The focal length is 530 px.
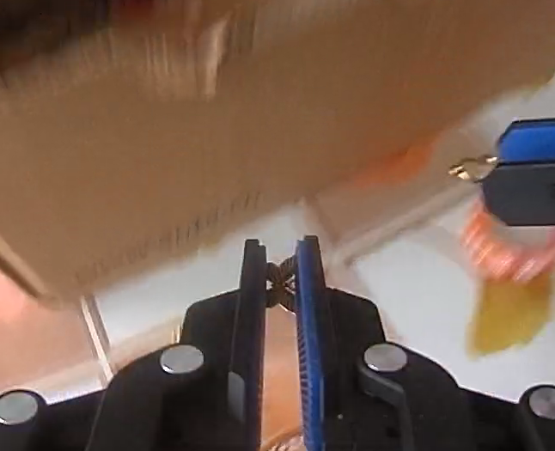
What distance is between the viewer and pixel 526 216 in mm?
132

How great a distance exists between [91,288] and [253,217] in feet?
0.229

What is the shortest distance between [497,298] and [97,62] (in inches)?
6.78

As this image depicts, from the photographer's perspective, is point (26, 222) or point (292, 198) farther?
point (292, 198)

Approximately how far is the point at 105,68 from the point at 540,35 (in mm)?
196

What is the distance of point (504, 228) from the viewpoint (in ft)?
0.705

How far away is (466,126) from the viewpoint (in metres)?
0.243

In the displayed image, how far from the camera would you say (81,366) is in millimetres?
190

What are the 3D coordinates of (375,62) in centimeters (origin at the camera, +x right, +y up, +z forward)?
(3.1, 5.1, 16.0)

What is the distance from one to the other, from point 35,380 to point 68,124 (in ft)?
0.382

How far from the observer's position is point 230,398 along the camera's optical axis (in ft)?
0.266

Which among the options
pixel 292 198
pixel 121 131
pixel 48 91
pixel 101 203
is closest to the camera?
pixel 48 91

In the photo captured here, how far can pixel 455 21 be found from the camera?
6.41 inches

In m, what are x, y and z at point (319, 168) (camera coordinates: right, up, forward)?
(0.016, 0.022, 0.203)

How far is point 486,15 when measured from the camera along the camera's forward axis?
0.171 metres

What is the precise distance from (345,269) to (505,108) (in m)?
0.123

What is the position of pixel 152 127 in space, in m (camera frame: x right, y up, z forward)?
(-0.033, 0.025, 0.136)

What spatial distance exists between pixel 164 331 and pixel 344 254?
0.077m

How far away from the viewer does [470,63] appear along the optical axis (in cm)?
19.4

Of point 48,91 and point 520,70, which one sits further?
point 520,70

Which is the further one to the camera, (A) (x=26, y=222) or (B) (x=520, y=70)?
(B) (x=520, y=70)

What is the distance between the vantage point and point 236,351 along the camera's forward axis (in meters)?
0.089

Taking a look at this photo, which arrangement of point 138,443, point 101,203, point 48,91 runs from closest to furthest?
point 138,443
point 48,91
point 101,203
